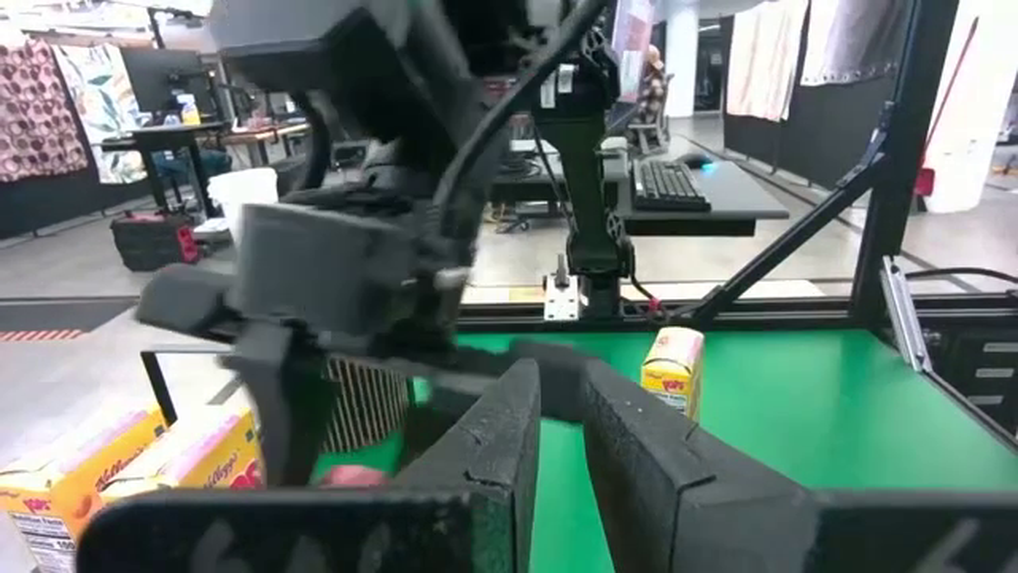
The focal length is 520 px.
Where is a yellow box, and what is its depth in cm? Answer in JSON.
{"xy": [673, 363], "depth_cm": 41.8}
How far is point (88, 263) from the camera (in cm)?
387.8
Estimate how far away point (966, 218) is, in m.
3.681
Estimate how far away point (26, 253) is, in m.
4.176
